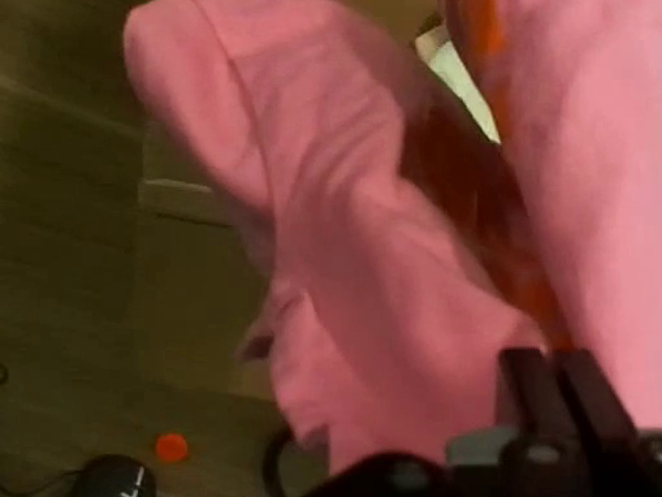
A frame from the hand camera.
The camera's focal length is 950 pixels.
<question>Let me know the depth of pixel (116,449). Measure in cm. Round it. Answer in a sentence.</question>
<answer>The camera is separated from pixel (116,449) by 112 cm.</answer>
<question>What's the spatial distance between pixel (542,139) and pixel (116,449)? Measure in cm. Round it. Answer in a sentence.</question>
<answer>The segment joining pixel (542,139) and pixel (116,449) has a length of 102 cm.</answer>
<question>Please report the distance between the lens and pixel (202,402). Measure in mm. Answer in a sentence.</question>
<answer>Seen from the camera, pixel (202,402) lies at a depth of 1072 mm.</answer>
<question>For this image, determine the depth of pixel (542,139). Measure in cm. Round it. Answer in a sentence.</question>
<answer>The estimated depth of pixel (542,139) from the camera is 17 cm.</answer>
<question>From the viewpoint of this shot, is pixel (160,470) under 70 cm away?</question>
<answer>No.</answer>
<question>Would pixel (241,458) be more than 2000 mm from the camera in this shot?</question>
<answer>No.</answer>
